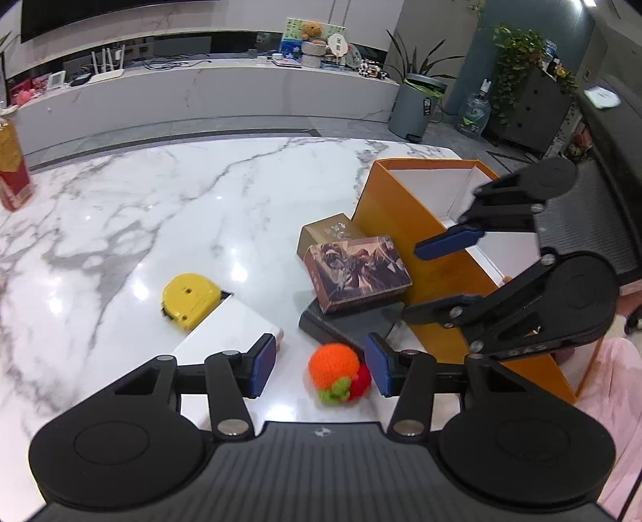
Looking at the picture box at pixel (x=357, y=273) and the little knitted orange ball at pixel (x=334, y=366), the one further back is the picture box.
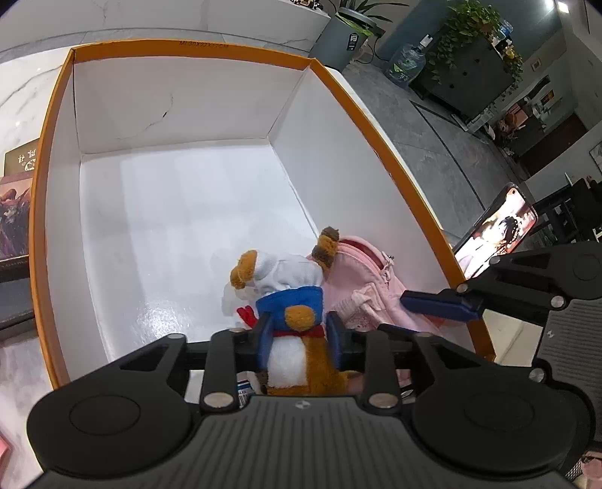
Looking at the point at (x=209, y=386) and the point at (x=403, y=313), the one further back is the point at (x=403, y=313).
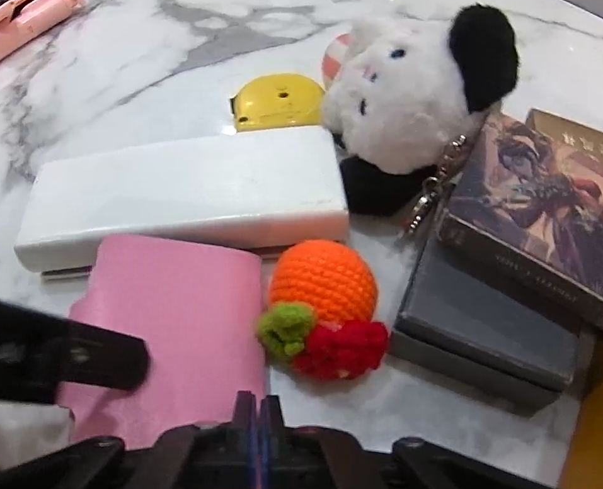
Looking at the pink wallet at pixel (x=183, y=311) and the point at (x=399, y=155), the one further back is the point at (x=399, y=155).
